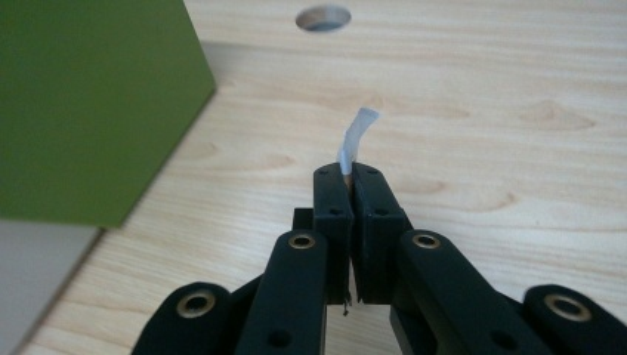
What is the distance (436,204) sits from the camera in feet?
0.526

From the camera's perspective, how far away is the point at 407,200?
0.164 m

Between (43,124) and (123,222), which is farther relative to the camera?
(123,222)

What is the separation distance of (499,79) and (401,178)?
0.357 ft

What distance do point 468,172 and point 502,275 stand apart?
0.184 feet

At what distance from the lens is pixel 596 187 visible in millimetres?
157

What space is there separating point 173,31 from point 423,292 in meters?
0.191

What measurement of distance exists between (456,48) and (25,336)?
0.301 meters

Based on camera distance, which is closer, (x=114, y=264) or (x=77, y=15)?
(x=77, y=15)

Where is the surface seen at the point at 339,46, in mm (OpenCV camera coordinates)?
(21, -104, 256)

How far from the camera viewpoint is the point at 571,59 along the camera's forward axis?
21.7 centimetres

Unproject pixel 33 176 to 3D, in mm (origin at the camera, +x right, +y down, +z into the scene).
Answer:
(-110, 0, 125)

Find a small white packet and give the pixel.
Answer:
[355,136]

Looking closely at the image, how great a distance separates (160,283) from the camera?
15.0 cm

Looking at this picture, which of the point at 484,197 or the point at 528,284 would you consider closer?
the point at 528,284

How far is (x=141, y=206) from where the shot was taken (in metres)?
0.178

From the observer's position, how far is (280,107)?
8.58 inches

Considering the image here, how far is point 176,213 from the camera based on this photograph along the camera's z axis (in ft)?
0.567
